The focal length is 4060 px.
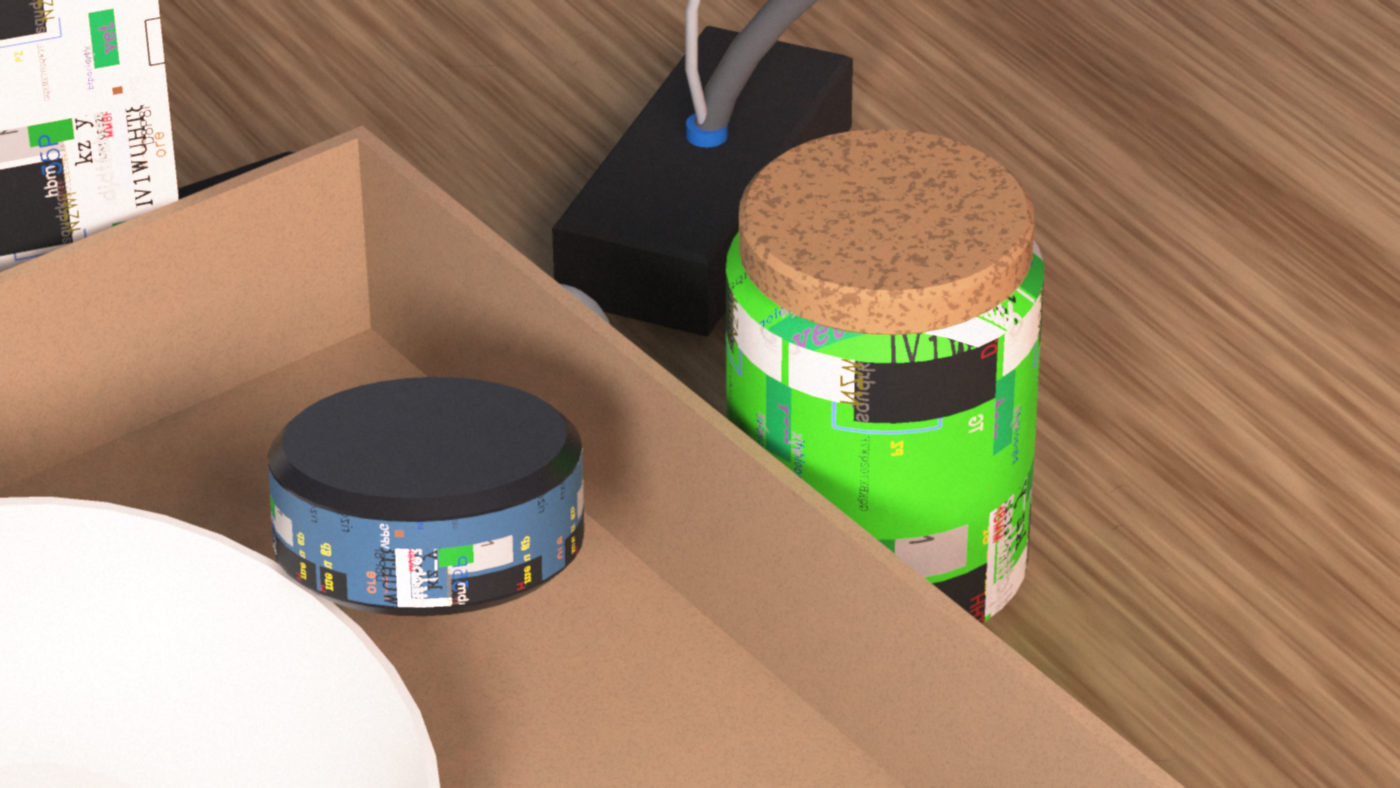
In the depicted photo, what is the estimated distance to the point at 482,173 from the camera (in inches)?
53.20

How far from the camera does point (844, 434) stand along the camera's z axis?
1.106 metres

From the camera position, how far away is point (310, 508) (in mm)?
1072

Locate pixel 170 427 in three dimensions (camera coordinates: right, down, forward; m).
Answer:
(-0.162, 0.010, 1.239)

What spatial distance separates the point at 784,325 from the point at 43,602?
0.215m

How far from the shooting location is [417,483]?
1.071m

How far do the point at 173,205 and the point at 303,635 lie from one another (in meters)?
0.170

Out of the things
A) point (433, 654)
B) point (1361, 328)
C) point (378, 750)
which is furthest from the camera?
point (1361, 328)

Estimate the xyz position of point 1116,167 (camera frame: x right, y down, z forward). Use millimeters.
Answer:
(139, -75, 1352)

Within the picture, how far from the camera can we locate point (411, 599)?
1.071m

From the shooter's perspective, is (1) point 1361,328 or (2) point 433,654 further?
(1) point 1361,328

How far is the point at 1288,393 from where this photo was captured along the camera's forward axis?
125.4 centimetres

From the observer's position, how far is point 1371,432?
1238mm

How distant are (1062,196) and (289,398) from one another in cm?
27.0

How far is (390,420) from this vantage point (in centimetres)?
110.7

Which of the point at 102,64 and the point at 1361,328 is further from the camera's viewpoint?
the point at 1361,328

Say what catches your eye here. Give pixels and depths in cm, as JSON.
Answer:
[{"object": "jar", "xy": [896, 346], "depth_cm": 109.0}]

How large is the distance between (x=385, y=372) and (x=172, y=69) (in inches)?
7.75
